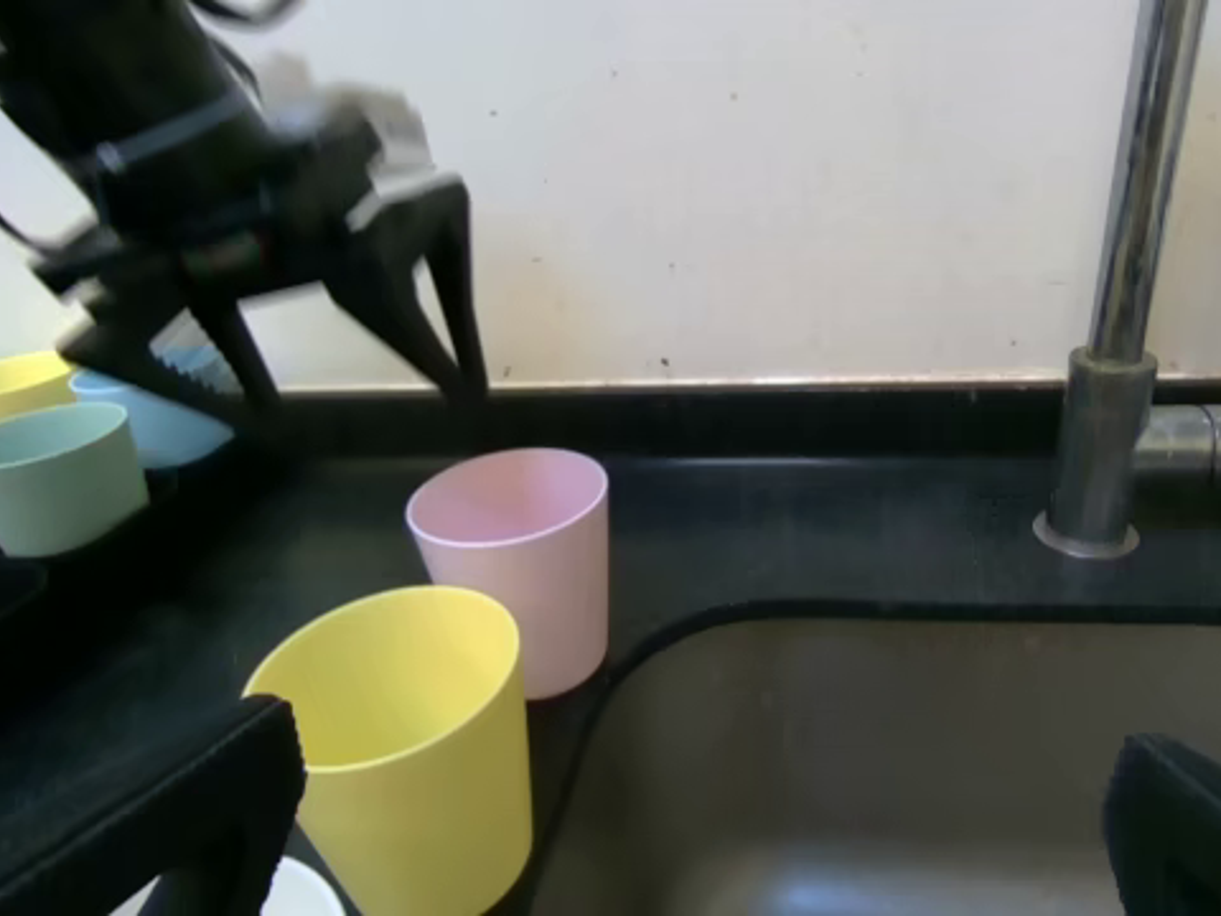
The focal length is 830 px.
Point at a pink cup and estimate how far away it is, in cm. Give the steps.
Pixel: (517, 573)
Edges: (428, 573), (606, 573)
Apparent size = 606 - 428 = 178 px
Physical size ≈ 6.4 cm
Depth = focal length * physical size / apparent size = 830 * 6.4 / 178 = 29.8 cm
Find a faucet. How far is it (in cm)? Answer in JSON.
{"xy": [1143, 281], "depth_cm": 34.3}
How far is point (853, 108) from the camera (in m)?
0.42
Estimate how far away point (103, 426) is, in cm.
40.9
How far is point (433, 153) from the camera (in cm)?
44.8
